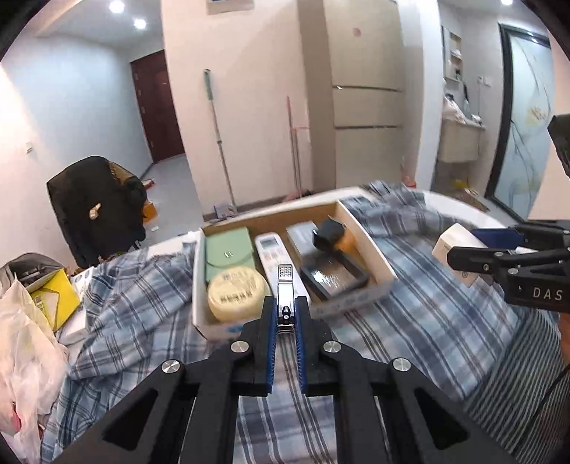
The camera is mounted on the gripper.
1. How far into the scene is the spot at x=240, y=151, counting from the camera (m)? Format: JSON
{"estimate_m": 1.57}
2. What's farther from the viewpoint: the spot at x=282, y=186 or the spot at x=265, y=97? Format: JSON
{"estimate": "spot at x=282, y=186"}
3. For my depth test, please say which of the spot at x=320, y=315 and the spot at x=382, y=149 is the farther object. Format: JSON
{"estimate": "spot at x=382, y=149"}
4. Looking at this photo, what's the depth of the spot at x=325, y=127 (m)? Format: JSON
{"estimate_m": 1.32}
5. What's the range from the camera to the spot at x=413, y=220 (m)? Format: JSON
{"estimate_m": 0.34}
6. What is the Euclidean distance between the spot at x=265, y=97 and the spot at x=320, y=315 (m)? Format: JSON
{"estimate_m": 1.56}
